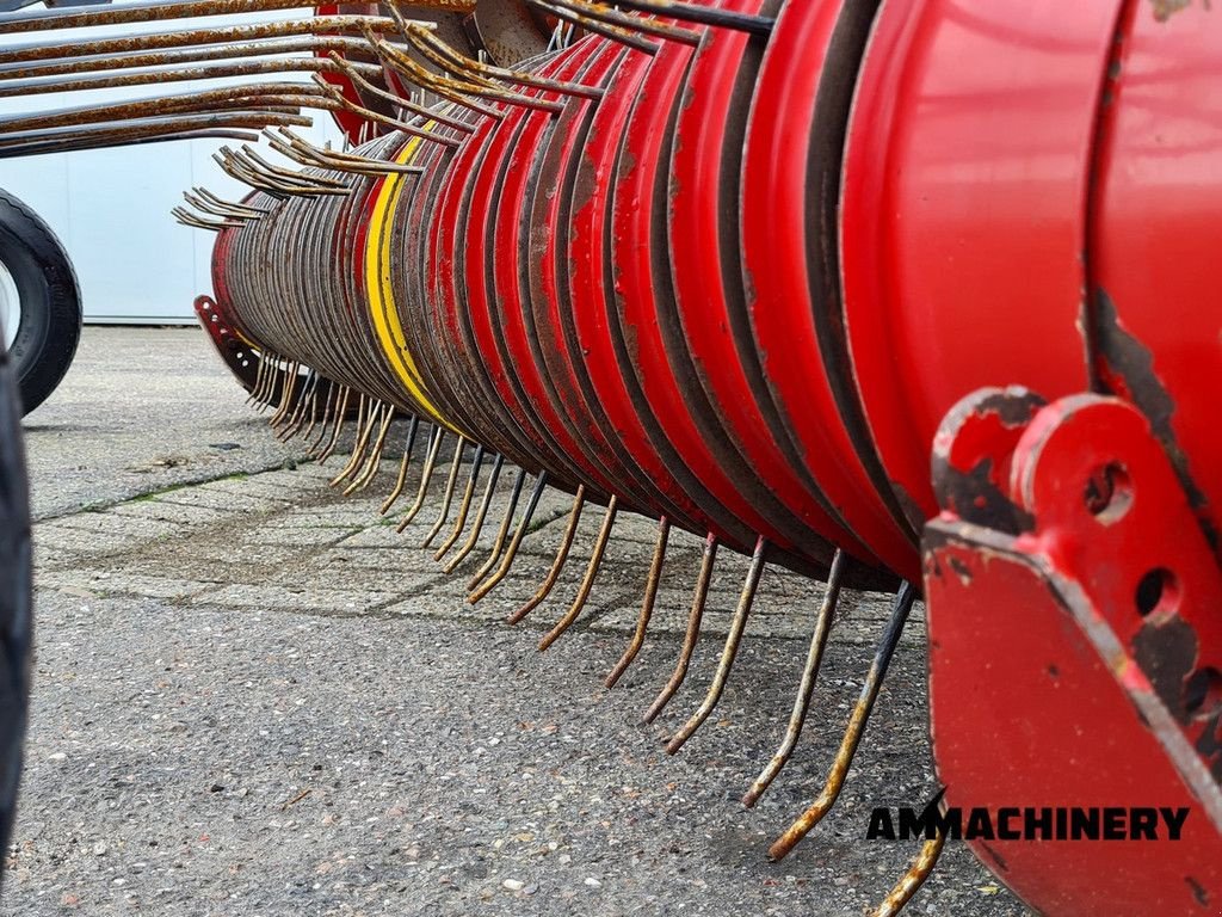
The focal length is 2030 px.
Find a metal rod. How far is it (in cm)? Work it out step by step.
Pixel: (851, 728)
Endpoints: (779, 859), (914, 590)
Size in pixels = sqrt((914 - 779)**2 + (859 - 590)**2) = 301 px
True size ~ 17.0 cm
Distance from the camera = focal length * true size / size in pixels = 2030 * 17.0 / 301 = 114.7 cm
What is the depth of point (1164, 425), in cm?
89.8
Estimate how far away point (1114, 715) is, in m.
0.89
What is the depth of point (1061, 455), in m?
0.87
